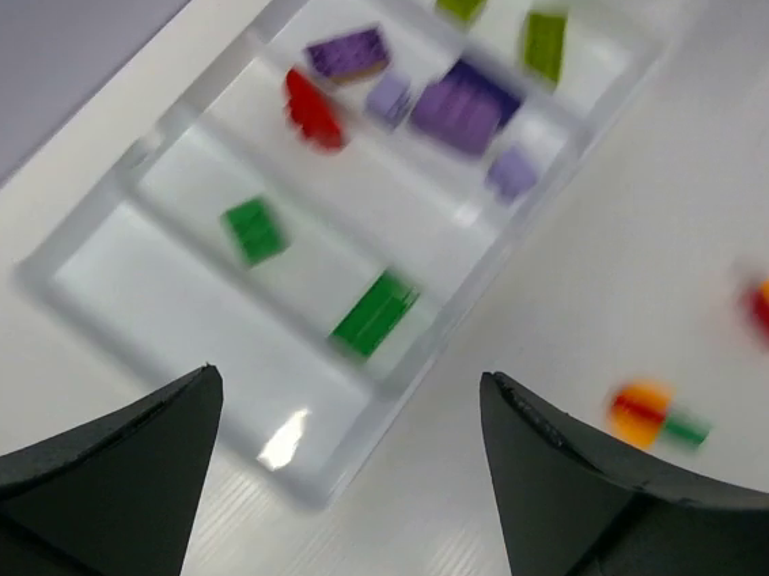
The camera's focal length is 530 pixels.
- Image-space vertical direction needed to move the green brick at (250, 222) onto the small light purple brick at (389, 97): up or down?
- up
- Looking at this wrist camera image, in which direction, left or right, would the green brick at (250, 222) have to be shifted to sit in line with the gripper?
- right
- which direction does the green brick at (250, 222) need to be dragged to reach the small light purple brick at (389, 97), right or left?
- right
